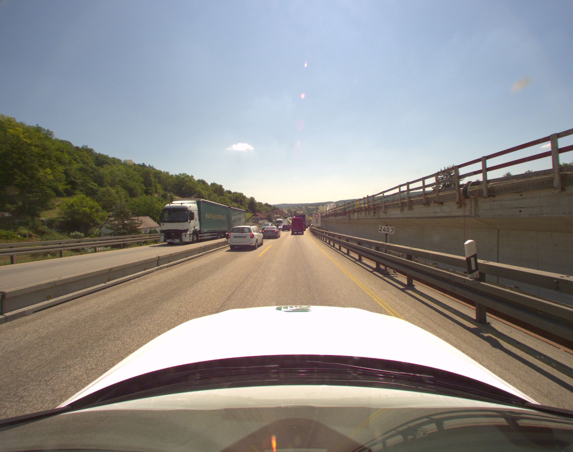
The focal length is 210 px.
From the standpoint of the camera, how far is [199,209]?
785 inches

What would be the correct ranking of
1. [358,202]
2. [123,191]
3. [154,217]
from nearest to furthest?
[358,202] → [154,217] → [123,191]

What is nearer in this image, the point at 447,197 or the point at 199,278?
the point at 199,278

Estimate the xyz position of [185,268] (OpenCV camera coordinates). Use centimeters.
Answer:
(-381, 159, 780)

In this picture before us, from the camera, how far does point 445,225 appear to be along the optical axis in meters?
11.9

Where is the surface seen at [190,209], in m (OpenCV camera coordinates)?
(-8.61, -1.27, 18.37)

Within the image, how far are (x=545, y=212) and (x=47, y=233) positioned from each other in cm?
7094

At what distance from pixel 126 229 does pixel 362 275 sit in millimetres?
51467

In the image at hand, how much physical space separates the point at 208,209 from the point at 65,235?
4979 centimetres

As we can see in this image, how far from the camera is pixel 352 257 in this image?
10032 millimetres

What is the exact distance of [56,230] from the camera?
49455mm

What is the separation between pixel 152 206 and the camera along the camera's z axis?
7004 centimetres

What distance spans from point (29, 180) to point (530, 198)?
74824 mm

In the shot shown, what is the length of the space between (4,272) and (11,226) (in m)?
58.4

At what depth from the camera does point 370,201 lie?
67.0ft

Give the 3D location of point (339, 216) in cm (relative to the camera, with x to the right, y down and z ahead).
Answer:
(818, -136, 3590)

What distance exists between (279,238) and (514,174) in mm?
19941

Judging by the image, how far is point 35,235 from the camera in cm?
4488

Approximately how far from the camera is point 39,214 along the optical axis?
159 ft

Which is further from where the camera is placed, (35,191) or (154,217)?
(154,217)

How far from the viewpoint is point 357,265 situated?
318 inches

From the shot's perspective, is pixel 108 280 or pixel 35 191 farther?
pixel 35 191

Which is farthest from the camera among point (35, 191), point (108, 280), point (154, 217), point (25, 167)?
point (154, 217)
